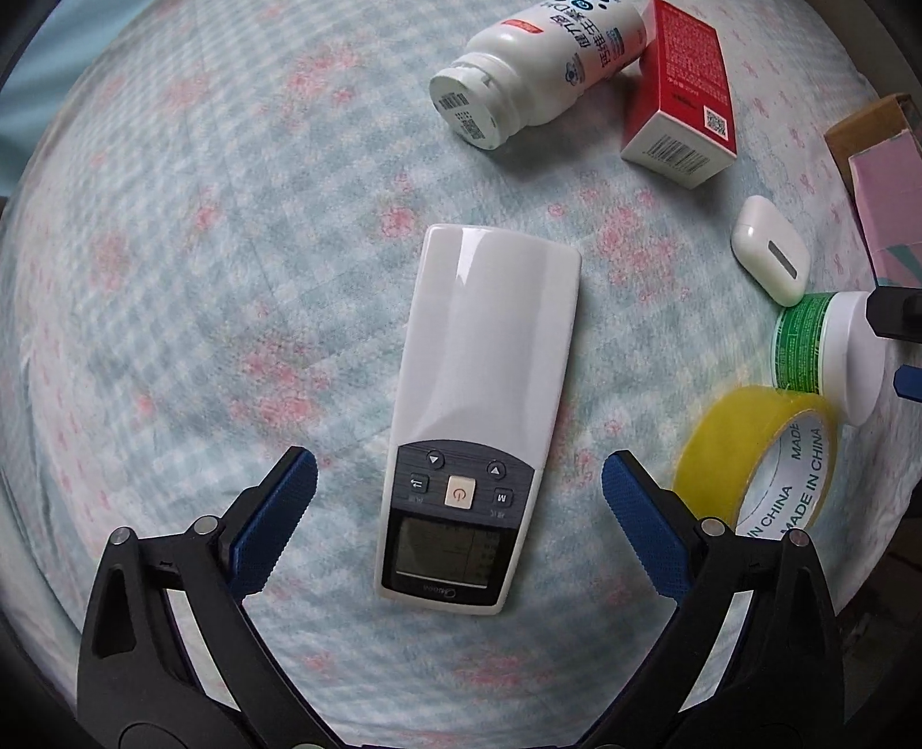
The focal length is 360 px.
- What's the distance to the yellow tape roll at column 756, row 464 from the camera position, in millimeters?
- Depth: 98 millimeters.
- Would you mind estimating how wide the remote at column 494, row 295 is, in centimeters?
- The remote at column 494, row 295: about 5.5 centimeters.
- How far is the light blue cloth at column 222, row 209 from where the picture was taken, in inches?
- That's 5.1 inches.
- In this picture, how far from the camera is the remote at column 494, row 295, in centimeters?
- Somewhere near 11.7 centimeters.
